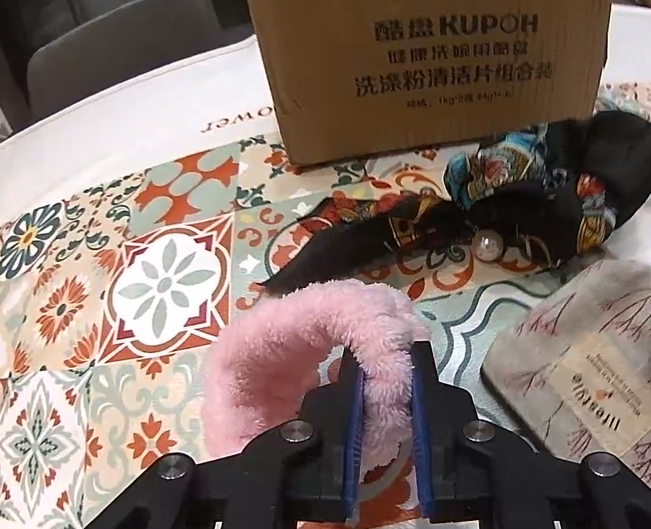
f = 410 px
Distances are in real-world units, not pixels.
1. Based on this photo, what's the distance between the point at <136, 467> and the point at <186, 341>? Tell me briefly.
Somewhere around 7.3 cm.
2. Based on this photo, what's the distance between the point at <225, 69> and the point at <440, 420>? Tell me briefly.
Somewhere around 48.8 cm.
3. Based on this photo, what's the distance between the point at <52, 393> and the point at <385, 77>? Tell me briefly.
Somewhere around 28.2 cm.
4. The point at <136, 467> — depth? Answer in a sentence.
That's 16.7 cm.
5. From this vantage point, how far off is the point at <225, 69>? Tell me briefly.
Depth: 45.6 cm.
